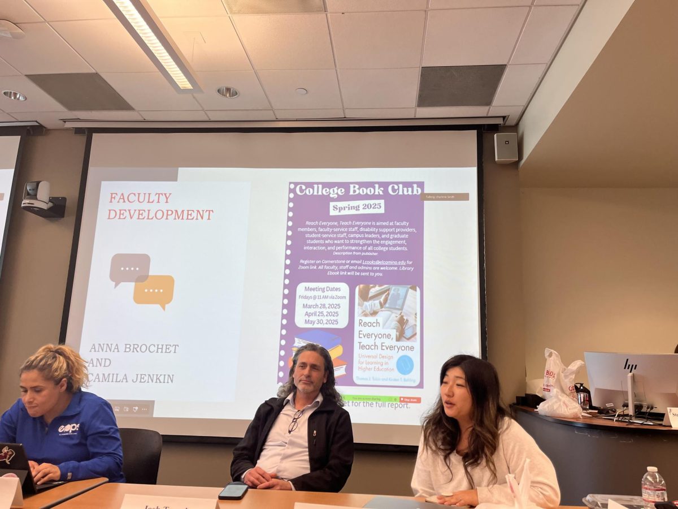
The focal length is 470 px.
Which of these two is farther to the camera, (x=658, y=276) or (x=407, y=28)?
(x=658, y=276)

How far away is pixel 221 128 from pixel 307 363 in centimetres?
225

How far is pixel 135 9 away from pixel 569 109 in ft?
7.68

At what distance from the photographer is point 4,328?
377 cm

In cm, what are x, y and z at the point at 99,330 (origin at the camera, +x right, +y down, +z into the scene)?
(-181, 57, 357)

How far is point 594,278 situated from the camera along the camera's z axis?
3.81m

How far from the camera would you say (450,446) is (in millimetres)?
1793

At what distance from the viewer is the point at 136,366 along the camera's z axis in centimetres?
348

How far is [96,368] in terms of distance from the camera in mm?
3508

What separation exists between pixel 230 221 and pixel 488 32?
2.20 metres

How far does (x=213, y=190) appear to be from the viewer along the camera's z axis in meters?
3.72

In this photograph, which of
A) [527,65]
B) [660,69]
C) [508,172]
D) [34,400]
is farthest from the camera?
[508,172]

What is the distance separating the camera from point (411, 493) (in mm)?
3201

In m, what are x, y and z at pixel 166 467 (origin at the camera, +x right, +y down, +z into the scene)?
(-1.24, 1.53, 3.39)

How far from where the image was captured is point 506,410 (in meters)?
1.81

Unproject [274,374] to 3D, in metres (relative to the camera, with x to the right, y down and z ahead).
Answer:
(-0.46, 0.86, 3.39)

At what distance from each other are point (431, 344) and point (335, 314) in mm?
717

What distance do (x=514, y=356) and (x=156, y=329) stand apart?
2.64 metres

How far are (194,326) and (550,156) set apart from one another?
2879 millimetres

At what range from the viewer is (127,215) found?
3730 millimetres

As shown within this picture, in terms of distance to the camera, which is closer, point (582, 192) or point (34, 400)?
point (34, 400)

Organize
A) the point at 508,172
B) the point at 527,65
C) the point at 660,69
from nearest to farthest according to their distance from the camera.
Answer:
the point at 660,69 < the point at 527,65 < the point at 508,172

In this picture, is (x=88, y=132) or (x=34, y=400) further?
(x=88, y=132)
